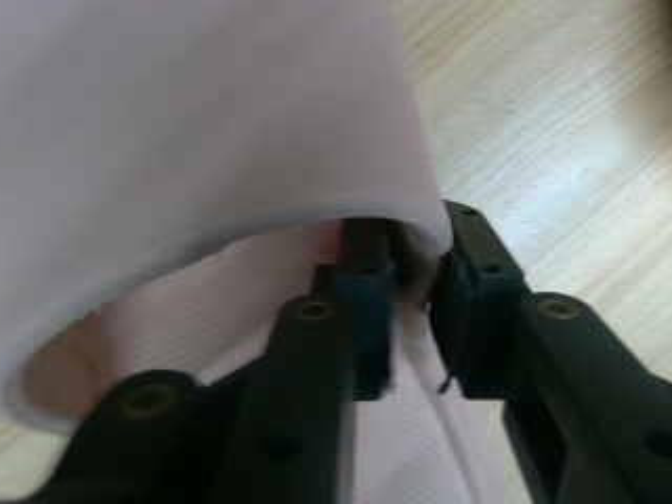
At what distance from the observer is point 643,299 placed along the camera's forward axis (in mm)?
140

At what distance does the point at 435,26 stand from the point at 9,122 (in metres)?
0.112

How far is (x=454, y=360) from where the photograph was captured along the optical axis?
87mm

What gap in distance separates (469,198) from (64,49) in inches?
4.38

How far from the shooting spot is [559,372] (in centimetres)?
6.0

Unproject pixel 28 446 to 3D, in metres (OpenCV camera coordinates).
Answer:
(-0.091, 0.058, 0.143)

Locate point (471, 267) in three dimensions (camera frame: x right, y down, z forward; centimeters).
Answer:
(2.5, 0.3, 8.3)

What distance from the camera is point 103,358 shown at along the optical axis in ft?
0.419

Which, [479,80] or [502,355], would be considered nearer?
[502,355]

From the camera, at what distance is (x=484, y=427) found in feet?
0.460

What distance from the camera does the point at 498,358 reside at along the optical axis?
84mm

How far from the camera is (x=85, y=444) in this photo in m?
0.057

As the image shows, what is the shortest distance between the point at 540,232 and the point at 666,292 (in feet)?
0.160

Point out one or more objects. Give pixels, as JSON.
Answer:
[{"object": "strap", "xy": [175, 158]}]

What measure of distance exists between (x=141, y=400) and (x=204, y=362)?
66 mm

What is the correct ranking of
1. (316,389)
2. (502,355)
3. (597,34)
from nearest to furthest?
1. (316,389)
2. (502,355)
3. (597,34)

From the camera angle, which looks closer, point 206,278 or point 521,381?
point 521,381

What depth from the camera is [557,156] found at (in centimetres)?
13.6
